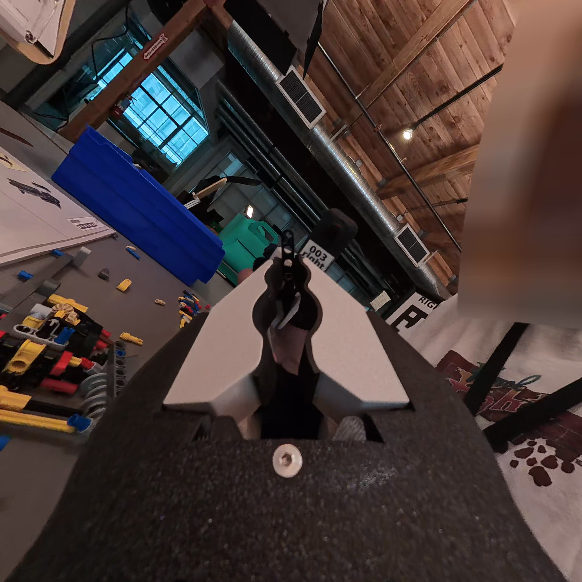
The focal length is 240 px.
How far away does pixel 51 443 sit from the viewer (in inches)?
4.70

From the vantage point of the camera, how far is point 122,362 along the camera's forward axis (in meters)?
0.154

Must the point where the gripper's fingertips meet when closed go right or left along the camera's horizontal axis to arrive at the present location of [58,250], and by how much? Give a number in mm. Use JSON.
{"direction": "left", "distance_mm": 226}

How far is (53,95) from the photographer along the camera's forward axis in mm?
4189

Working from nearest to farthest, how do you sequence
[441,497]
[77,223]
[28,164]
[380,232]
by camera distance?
[441,497]
[77,223]
[28,164]
[380,232]

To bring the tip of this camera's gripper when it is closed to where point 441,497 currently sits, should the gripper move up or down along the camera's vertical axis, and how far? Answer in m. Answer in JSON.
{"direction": "down", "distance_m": 0.052}

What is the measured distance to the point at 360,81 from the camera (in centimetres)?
315.8

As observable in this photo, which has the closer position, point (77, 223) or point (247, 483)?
point (247, 483)

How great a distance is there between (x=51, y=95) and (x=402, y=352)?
264.92 inches

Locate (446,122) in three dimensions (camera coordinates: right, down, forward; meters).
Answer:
(1.765, -1.920, 2.780)

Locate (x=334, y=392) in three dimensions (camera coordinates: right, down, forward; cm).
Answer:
(1.2, 2.8, 6.8)

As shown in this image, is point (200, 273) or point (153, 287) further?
point (200, 273)

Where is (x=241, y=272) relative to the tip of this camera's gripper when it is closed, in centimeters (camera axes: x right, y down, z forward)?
(-5.4, -0.5, 11.5)

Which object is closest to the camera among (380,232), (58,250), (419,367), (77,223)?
(419,367)

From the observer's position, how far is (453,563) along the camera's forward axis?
0.125 feet

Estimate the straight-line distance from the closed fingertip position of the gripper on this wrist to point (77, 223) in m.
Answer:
0.337

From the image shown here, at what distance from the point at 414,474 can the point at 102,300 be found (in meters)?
0.285

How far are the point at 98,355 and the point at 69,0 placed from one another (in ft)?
1.708

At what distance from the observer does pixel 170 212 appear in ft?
1.413

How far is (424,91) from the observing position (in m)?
2.690

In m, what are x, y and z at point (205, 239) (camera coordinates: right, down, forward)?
(-0.159, -0.096, 0.458)

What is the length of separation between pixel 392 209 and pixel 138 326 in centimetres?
493.8

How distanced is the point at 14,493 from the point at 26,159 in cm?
49.2

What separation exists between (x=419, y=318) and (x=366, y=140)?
4038 mm

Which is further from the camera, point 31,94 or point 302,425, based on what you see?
point 31,94

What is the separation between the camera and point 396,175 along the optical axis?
158.06 inches

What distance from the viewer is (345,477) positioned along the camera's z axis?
47mm
